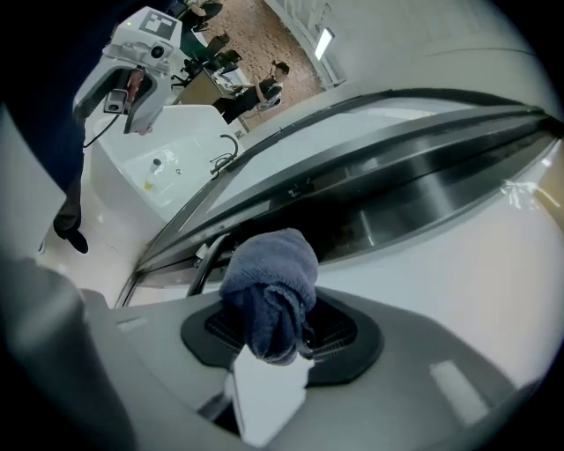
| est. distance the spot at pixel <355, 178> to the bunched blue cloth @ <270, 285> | 15.4 cm |
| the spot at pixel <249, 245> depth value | 9.1 cm |
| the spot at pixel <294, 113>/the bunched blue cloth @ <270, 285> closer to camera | the bunched blue cloth @ <270, 285> |
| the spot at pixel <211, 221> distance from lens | 27.4 cm |
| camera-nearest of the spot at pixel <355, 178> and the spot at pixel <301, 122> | the spot at pixel <355, 178> |
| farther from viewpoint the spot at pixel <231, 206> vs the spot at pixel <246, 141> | the spot at pixel <246, 141> |
